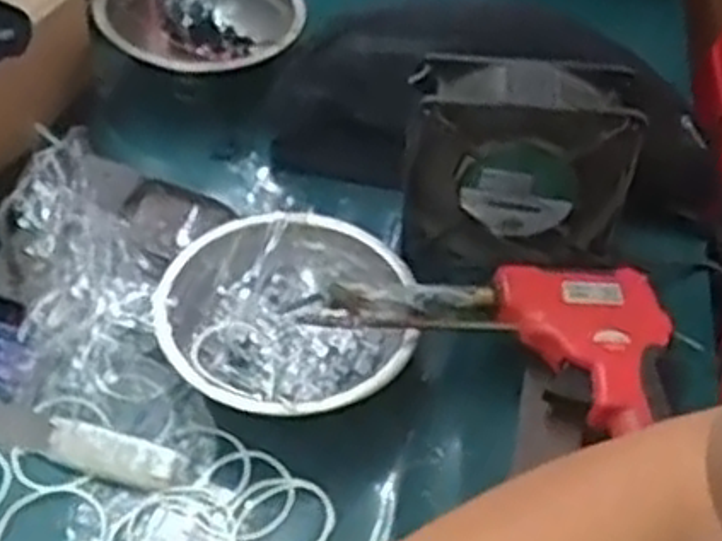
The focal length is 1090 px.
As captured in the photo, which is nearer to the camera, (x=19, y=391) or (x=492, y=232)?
(x=19, y=391)

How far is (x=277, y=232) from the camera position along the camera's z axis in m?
0.584

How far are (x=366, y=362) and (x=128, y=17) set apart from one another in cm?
30.0

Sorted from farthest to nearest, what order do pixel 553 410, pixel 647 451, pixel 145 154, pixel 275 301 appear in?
pixel 145 154
pixel 275 301
pixel 553 410
pixel 647 451

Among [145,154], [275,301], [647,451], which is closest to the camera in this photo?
[647,451]

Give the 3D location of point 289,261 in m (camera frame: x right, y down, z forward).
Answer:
(-0.038, -0.005, 0.591)

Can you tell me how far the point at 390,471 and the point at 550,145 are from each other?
0.599ft

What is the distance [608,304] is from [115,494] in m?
0.257

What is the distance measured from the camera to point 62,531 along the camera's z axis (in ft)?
1.644

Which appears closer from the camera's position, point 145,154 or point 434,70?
point 434,70

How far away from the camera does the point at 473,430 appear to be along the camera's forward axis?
55.1 cm

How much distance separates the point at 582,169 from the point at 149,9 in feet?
1.055

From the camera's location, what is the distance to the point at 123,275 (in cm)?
56.7

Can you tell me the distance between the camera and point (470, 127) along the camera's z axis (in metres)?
0.543

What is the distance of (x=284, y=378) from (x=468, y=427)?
9.7 cm

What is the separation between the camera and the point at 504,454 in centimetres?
53.4

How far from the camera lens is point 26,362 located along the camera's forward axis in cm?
53.8

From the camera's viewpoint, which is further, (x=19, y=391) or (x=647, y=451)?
(x=19, y=391)

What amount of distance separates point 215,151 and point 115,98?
79 millimetres

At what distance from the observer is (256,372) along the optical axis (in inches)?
21.66

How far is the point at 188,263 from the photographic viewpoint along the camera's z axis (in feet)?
1.825

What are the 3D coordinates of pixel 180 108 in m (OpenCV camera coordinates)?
(-0.112, -0.101, 0.696)

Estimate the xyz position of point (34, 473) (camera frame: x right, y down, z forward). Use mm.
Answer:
(-150, 94, 522)
